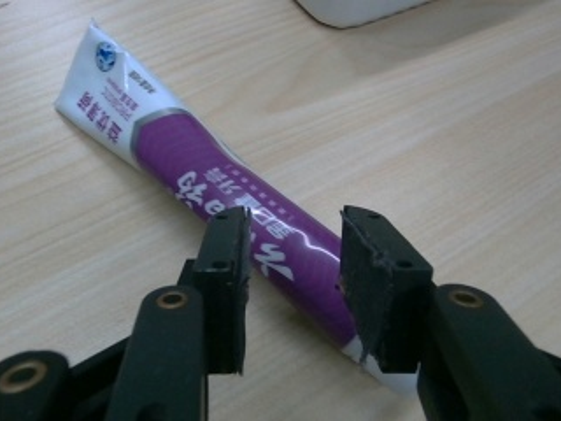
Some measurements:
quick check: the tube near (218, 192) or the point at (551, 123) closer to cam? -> tube near (218, 192)
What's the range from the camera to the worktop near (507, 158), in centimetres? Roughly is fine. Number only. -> 19
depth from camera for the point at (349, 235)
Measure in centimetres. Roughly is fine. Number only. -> 9
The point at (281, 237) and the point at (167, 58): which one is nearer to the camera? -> point at (281, 237)
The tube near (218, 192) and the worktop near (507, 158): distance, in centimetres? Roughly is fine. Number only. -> 14
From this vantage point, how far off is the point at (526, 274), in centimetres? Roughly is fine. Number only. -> 16
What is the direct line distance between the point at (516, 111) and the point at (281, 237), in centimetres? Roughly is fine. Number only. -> 16
